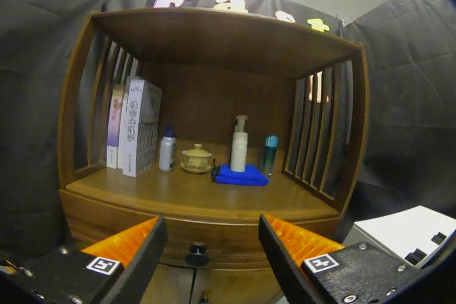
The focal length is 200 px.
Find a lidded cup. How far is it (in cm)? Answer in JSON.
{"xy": [195, 158], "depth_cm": 50.3}
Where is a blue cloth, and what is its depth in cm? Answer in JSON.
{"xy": [240, 176], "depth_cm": 47.5}
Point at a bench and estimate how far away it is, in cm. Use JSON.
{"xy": [192, 195], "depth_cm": 36.8}
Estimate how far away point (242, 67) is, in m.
0.576
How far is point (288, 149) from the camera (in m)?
0.616
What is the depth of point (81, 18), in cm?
73.5
